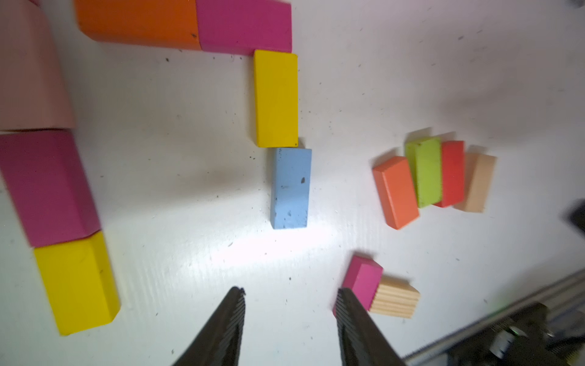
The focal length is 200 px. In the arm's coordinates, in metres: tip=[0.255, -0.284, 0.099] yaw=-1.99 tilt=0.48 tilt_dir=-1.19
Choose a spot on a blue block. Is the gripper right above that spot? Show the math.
Blue block: at (291, 172)
Where the gripper would land: (259, 235)
Error right in the picture ≈ 0.021 m
Error up in the picture ≈ 0.049 m
Picture right, in the arm's axes = (cos(yaw), sin(yaw)) = (cos(-1.99), sin(-1.99)) = (-0.407, -0.913)
Picture up, in the arm's axes = (-sin(yaw), cos(yaw)) = (0.913, -0.407)
Move = error right · picture right + error up · picture up = 0.021 · (-0.407, -0.913) + 0.049 · (0.913, -0.407) = (0.036, -0.039) m
Goal = tip + move = (0.255, -0.284) + (0.036, -0.039) = (0.291, -0.323) m
Length of the move = √(0.036² + (-0.039)²) = 0.053 m
Lined up (within 0.02 m)? 0.053 ≥ 0.02, so no
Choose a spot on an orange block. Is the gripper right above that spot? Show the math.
Orange block: at (393, 177)
Where the gripper would land: (259, 235)
Error right in the picture ≈ 0.114 m
Error up in the picture ≈ 0.042 m
Picture right, in the arm's axes = (cos(yaw), sin(yaw)) = (cos(-1.99), sin(-1.99)) = (-0.407, -0.913)
Picture up, in the arm's axes = (-sin(yaw), cos(yaw)) = (0.913, -0.407)
Move = error right · picture right + error up · picture up = 0.114 · (-0.407, -0.913) + 0.042 · (0.913, -0.407) = (-0.008, -0.121) m
Goal = tip + move = (0.255, -0.284) + (-0.008, -0.121) = (0.247, -0.405) m
Length of the move = √((-0.008)² + (-0.121)²) = 0.121 m
Lined up (within 0.02 m)? 0.121 ≥ 0.02, so no
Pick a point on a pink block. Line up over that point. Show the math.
Pink block: at (49, 155)
Where the gripper would land: (259, 235)
Error right in the picture ≈ -0.116 m
Error up in the picture ≈ 0.062 m
Picture right, in the arm's axes = (cos(yaw), sin(yaw)) = (cos(-1.99), sin(-1.99)) = (-0.407, -0.913)
Picture up, in the arm's axes = (-sin(yaw), cos(yaw)) = (0.913, -0.407)
Move = error right · picture right + error up · picture up = -0.116 · (-0.407, -0.913) + 0.062 · (0.913, -0.407) = (0.104, 0.081) m
Goal = tip + move = (0.255, -0.284) + (0.104, 0.081) = (0.359, -0.203) m
Length of the move = √(0.104² + 0.081²) = 0.132 m
Lined up before moving (within 0.02 m)? 0.132 ≥ 0.02, so no
